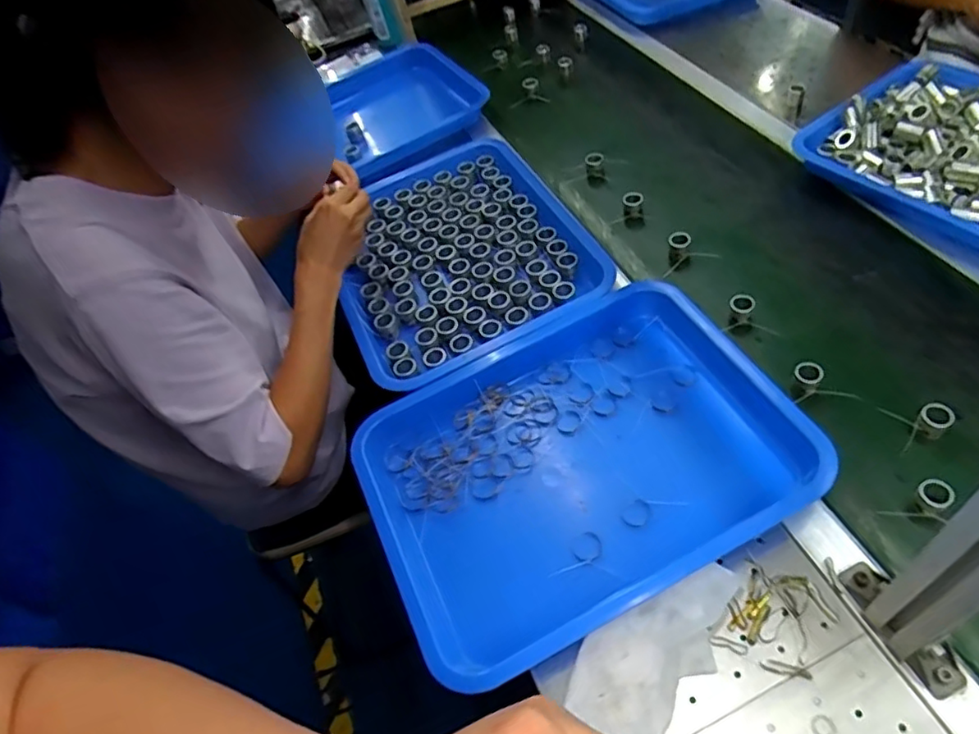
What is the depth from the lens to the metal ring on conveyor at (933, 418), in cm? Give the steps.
Edges: (915, 420), (956, 420)
Actual span parallel to the image plane ≈ 3.6 cm
Span in the image = 956 - 915 = 41 px
Focal length ≈ 600 px
Depth = focal length · actual span / span in the image = 600 · 3.6 / 41 = 52.7 cm
